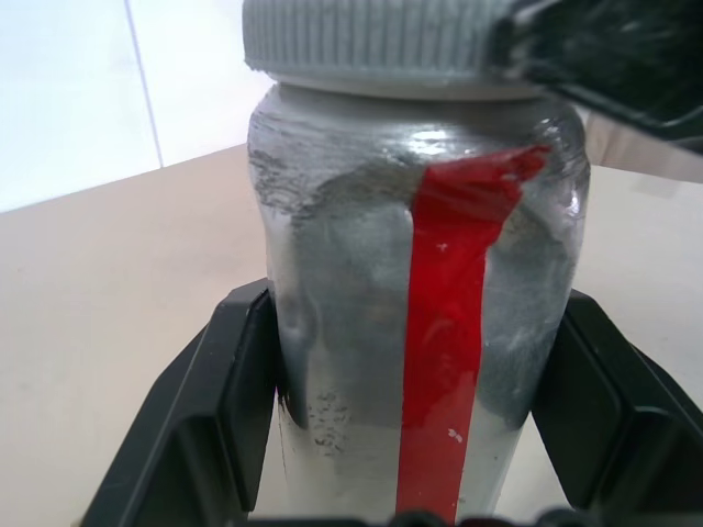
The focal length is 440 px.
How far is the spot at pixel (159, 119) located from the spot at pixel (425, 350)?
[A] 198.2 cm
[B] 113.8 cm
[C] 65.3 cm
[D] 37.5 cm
C
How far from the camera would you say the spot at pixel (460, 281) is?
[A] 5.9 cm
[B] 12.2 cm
A
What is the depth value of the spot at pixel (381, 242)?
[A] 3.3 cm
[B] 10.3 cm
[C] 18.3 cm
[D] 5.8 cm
D
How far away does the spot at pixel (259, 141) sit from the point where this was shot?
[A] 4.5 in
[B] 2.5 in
B
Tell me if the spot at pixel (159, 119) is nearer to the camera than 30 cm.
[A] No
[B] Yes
A
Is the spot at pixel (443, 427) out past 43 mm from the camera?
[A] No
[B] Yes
B
